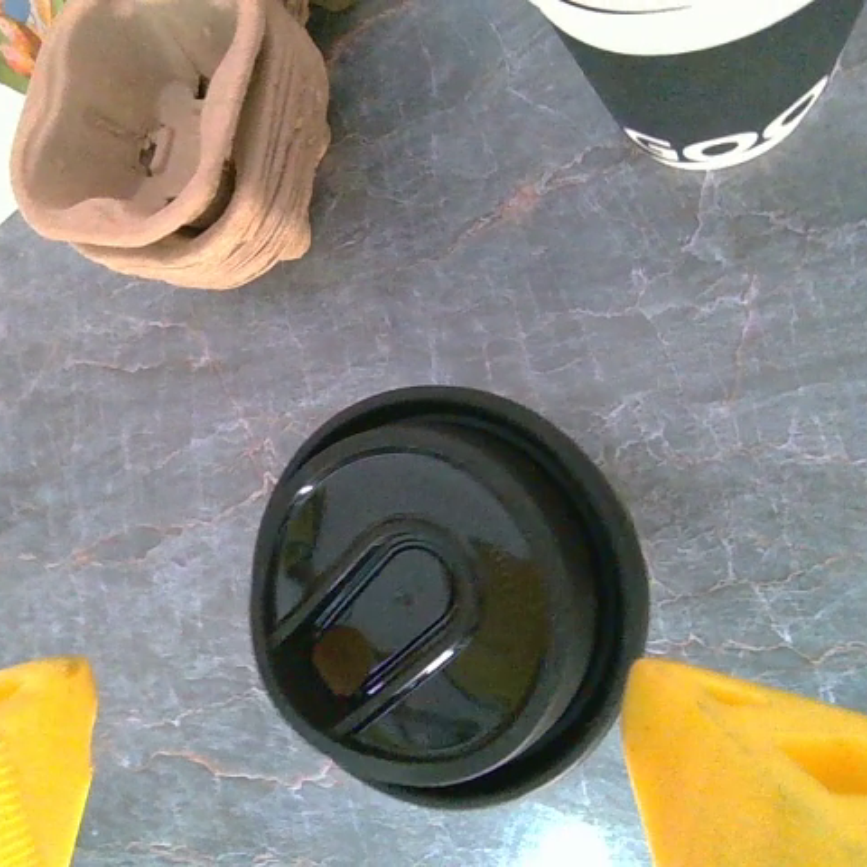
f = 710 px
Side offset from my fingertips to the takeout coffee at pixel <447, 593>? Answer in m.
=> 0.017 to the right
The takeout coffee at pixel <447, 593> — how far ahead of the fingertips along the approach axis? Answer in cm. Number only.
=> 4.1
